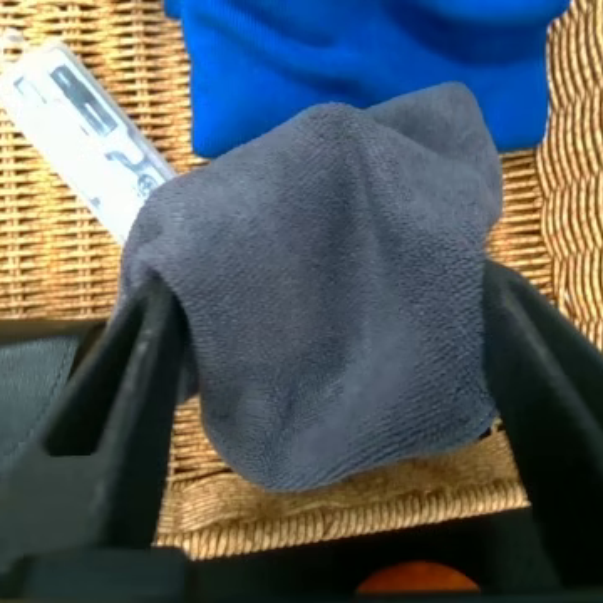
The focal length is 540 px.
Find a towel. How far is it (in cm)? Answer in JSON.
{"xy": [288, 56], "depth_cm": 20.4}
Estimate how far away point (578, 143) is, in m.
0.225
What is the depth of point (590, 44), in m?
0.214
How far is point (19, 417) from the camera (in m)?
0.187
